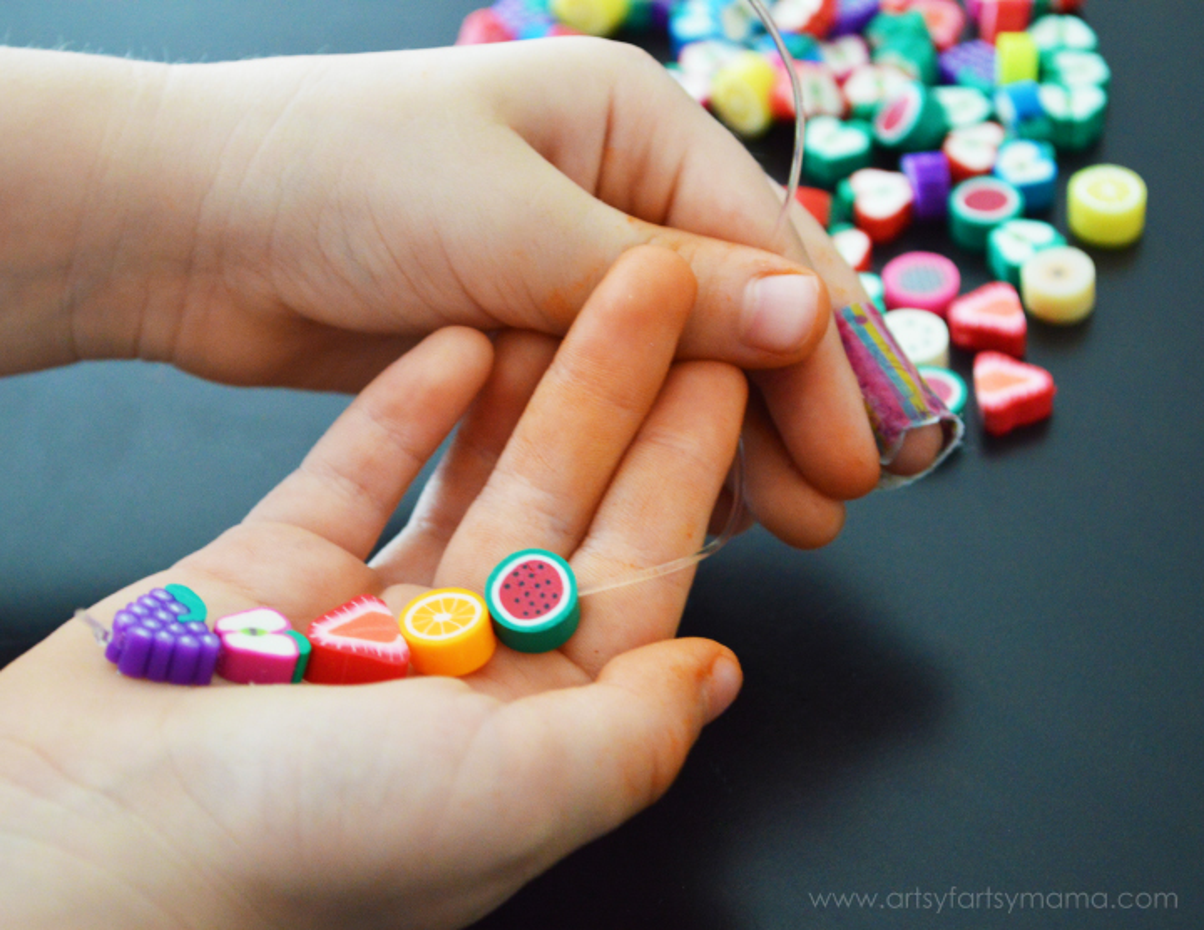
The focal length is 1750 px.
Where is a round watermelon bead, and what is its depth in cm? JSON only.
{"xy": [534, 601], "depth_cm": 18.1}
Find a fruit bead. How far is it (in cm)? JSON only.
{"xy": [164, 638], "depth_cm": 16.5}
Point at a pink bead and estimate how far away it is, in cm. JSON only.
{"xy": [256, 648], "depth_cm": 17.0}
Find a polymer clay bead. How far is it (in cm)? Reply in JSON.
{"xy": [357, 644], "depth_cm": 17.4}
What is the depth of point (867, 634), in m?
0.20
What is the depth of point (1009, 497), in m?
0.21
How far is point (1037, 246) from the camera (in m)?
0.24
